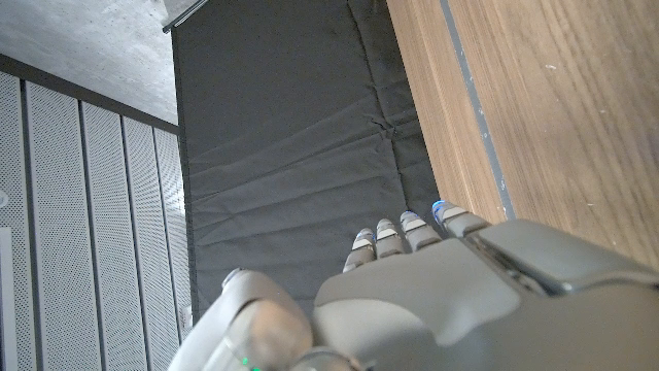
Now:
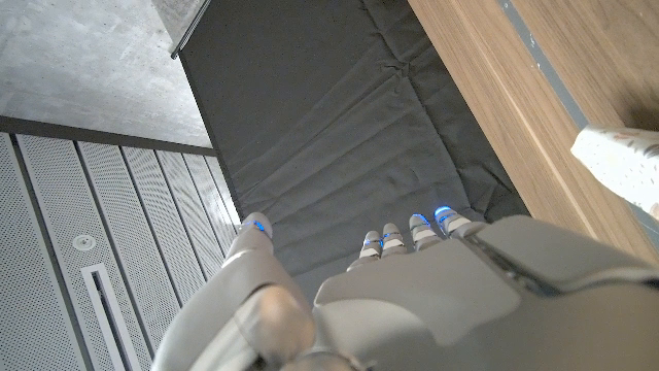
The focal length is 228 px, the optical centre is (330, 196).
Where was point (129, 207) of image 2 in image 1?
[67, 170]
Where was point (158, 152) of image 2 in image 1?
[125, 118]
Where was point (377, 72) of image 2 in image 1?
[363, 124]
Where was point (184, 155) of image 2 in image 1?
[156, 130]
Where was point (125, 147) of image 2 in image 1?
[85, 103]
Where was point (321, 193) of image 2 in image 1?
[279, 225]
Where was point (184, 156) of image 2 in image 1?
[155, 131]
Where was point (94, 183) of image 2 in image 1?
[30, 133]
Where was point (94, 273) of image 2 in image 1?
out of view
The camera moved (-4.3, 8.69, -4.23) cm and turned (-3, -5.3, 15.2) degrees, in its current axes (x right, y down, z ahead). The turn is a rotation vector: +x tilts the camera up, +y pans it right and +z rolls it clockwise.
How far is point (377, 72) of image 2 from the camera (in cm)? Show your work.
Same point in image 1: (363, 124)
Lens distortion: small, but non-square pixels can throw off triangulation
Depth ≈ 66.3 cm
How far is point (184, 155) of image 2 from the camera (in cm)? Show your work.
Same point in image 1: (156, 130)
Lens distortion: small
With the camera's turn undone = (156, 130) rotated by (3, 5.3, -15.2) degrees = (174, 165)
Shift in x = 174 - 184 = -10 px
Pixels from centre = 174 - 330 = -156 px
Depth = (focal length · move right - pixels from centre · move ahead) / shift = (228 · (-4.3) - (-156) · (-4.23)) / (-10) = (-980.4 - 659.88) / (-10) = -1640.28 / (-10) = 164.0 cm
